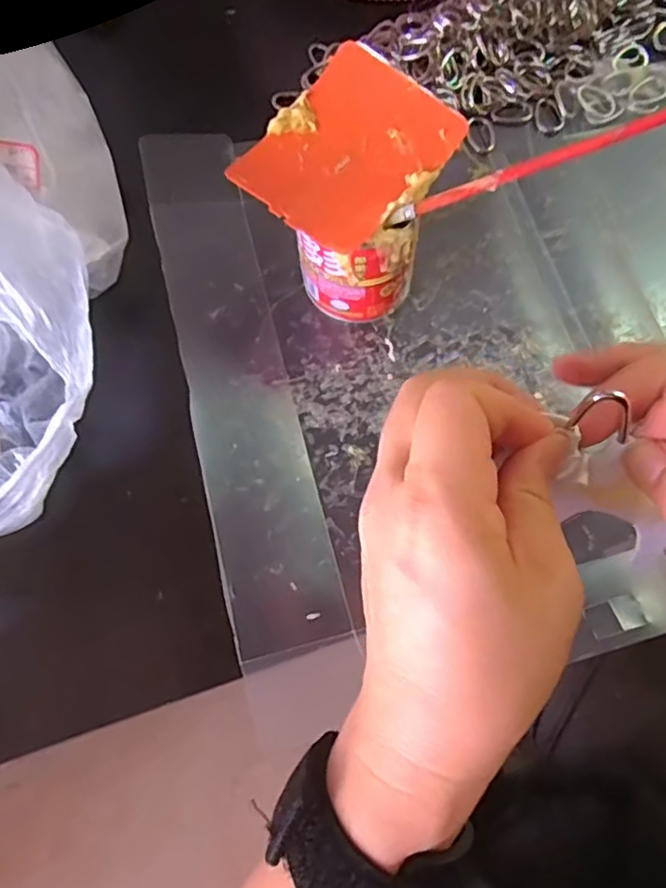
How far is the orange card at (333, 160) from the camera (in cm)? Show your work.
Edge pixels: (411, 78), (292, 228)
True span ~ 9.5 cm
Span in pixels = sqrt((411 - 292)**2 + (228 - 78)**2) = 191 px
Focal length ~ 600 px
Distance from the camera = focal length * true span / span in pixels = 600 * 9.5 / 191 = 29.8 cm
